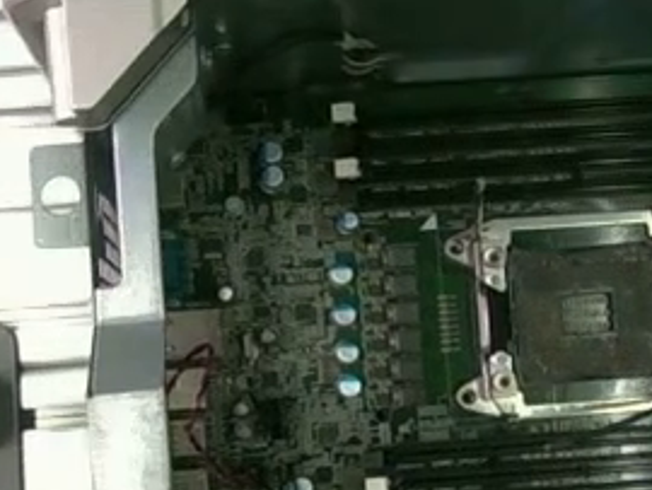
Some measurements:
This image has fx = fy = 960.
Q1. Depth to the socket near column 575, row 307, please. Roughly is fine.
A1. Roughly 36 centimetres

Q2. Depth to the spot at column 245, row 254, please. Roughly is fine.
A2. Roughly 36 centimetres

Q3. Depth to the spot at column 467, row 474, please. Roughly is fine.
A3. Roughly 35 centimetres

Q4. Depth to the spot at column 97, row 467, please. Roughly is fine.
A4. Roughly 20 centimetres

